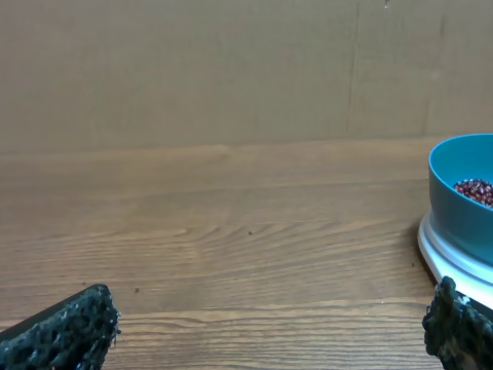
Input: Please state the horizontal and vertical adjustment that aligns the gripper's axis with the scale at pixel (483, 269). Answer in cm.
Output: You'd move 17.2 centimetres right and 11.4 centimetres down.
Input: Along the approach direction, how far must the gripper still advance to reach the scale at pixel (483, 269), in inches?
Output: 5.8 inches.
